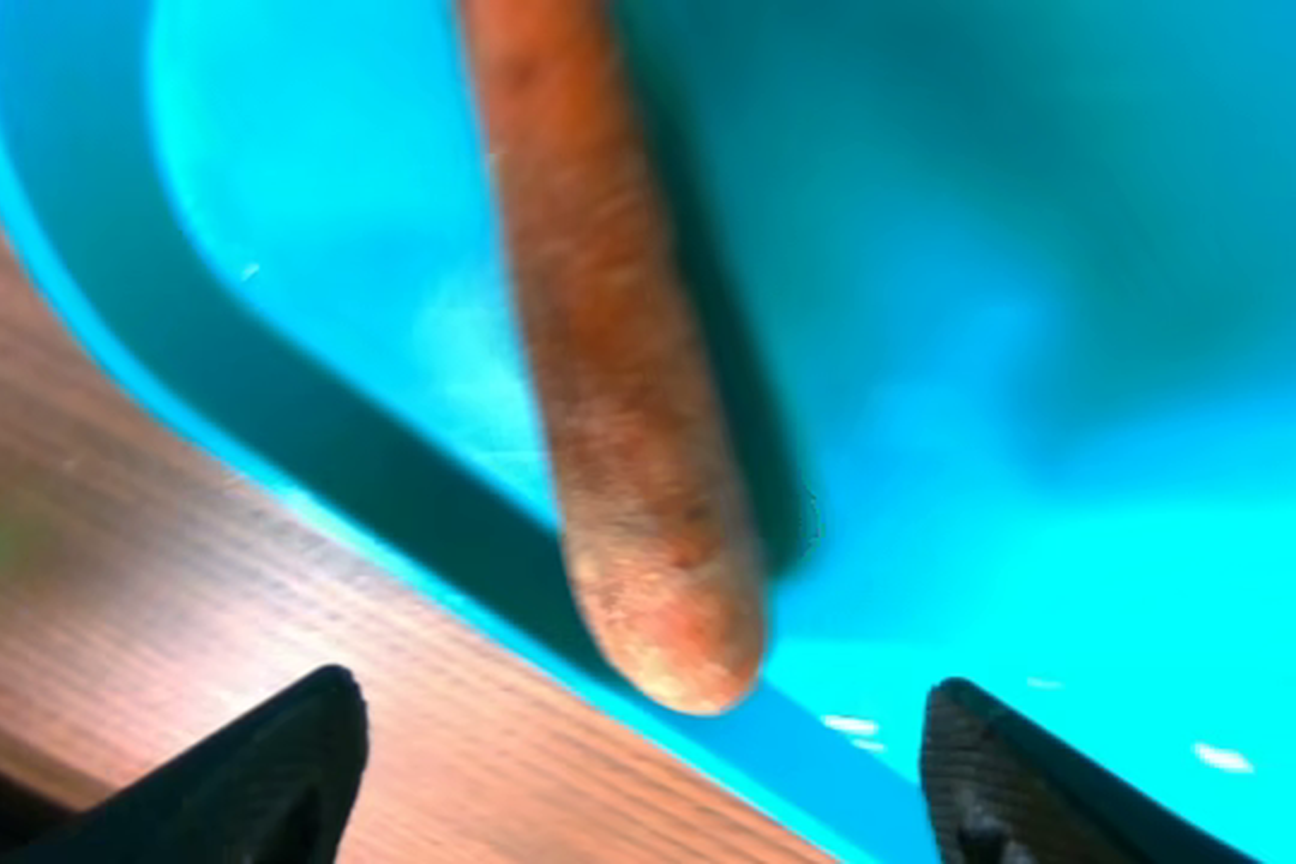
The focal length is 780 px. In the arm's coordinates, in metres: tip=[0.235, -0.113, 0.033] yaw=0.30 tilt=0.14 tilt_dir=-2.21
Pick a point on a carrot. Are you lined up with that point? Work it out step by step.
Carrot: at (661, 543)
Where the gripper would land: (654, 600)
Offset right in the picture ≈ 0.001 m
Offset up in the picture ≈ 0.009 m
Picture right, in the arm's axes = (cos(yaw), sin(yaw)) = (cos(0.30), sin(0.30)) = (0.955, 0.296)
Picture up, in the arm's axes = (-sin(yaw), cos(yaw)) = (-0.296, 0.955)
Move = offset right × picture right + offset up × picture up = 0.001 × (0.955, 0.296) + 0.009 × (-0.296, 0.955) = (-0.002, 0.009) m
New position = tip + move = (0.235, -0.113) + (-0.002, 0.009) = (0.233, -0.104) m
Distance to move = √((-0.002)² + 0.009²) = 0.009 m
Lined up (within 0.02 m)? 0.009 < 0.02, so yes
